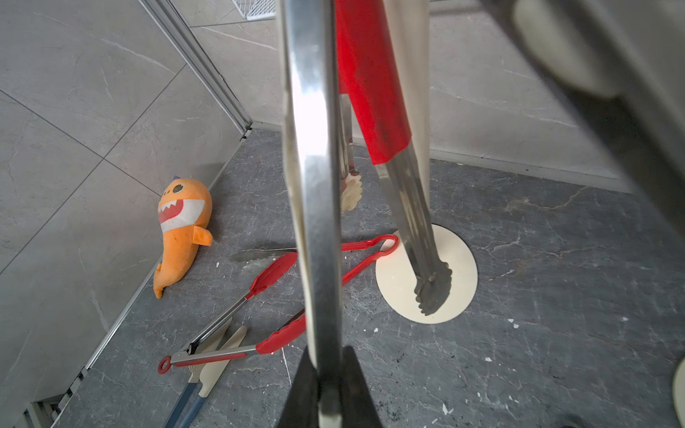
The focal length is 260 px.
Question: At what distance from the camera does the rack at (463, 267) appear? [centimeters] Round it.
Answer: 36

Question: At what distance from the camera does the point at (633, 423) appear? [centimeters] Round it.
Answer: 26

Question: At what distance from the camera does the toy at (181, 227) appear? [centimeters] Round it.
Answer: 48

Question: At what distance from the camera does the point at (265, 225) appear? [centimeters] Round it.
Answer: 51

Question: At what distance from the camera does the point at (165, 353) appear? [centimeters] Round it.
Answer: 44

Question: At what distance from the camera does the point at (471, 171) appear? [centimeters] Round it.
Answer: 43

